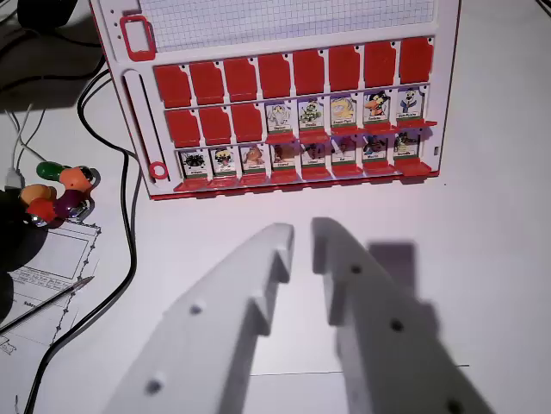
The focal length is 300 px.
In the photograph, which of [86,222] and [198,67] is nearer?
[198,67]

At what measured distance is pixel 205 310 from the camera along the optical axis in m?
0.065

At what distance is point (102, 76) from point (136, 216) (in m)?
0.221

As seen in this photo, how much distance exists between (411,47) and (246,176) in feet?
0.631

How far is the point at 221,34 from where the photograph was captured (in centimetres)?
26.2

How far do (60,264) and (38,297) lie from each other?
1.49 inches

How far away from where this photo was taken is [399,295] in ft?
0.222

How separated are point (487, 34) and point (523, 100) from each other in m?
0.108

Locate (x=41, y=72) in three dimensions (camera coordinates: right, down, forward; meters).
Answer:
(-0.336, -0.178, 0.426)

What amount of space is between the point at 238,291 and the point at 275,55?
24.7 centimetres

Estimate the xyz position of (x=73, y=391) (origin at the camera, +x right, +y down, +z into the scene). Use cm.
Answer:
(-18.5, 17.8, 27.0)

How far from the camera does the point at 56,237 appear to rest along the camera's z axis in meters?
0.327

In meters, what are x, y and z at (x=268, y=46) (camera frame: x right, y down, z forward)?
(-0.007, -0.133, 0.265)

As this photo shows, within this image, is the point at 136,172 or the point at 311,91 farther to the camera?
the point at 136,172

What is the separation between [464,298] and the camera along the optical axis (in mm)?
270

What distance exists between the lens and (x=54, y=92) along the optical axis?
408 mm

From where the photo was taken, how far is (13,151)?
37.4cm

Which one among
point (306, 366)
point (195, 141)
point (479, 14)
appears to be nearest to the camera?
point (306, 366)

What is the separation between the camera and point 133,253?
31.1 cm

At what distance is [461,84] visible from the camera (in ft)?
1.170

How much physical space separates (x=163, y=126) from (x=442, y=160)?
0.958 ft

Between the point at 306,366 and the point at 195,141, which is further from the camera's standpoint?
the point at 195,141

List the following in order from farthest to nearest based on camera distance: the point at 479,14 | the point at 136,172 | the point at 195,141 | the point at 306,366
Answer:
the point at 479,14, the point at 136,172, the point at 195,141, the point at 306,366
